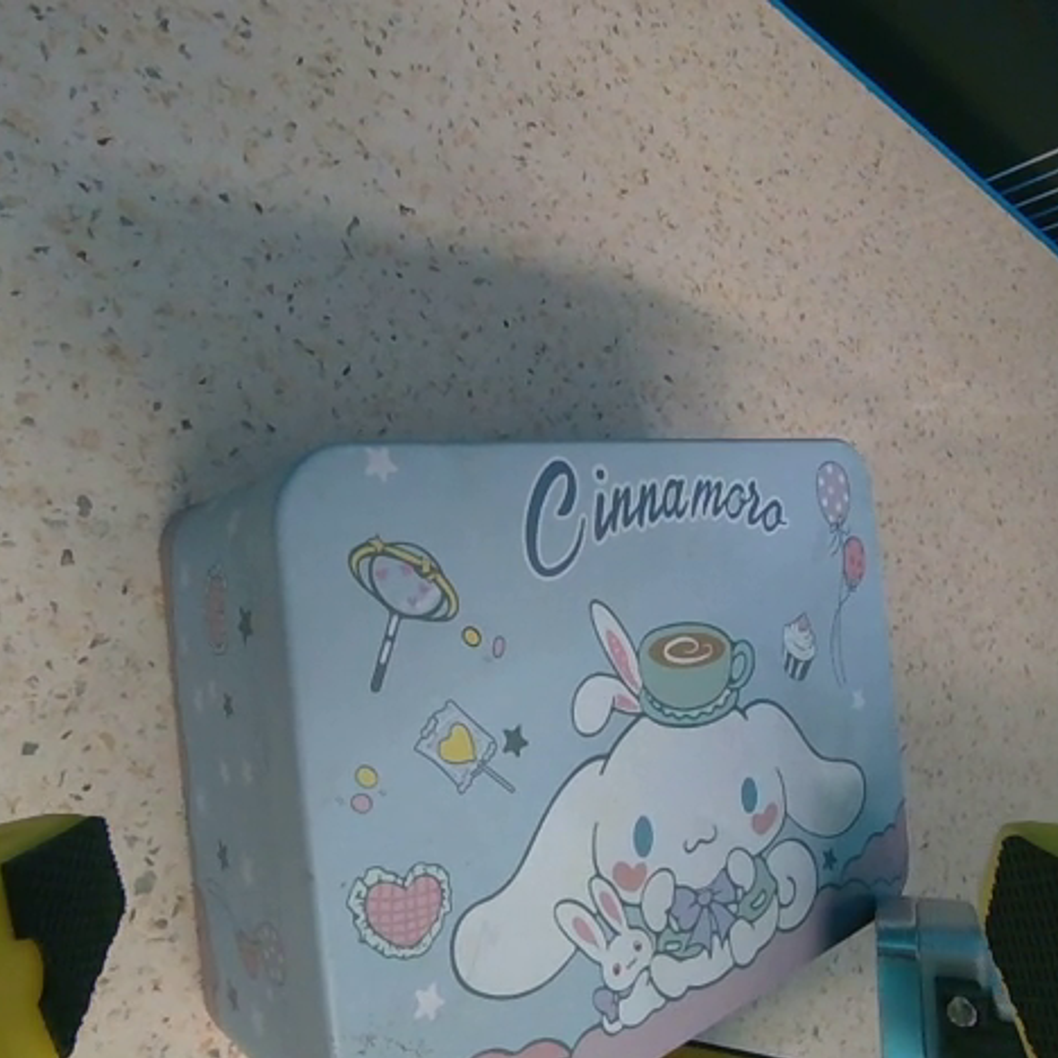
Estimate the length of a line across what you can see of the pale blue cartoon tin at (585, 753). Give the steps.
Physical size: about 18.1 cm
Endpoints: (186, 790), (893, 726)
Apparent size = sqrt((893 - 186)^2 + (790 - 726)^2) = 710 px
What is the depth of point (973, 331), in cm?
45.8
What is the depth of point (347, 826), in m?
0.142
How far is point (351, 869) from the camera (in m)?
0.142
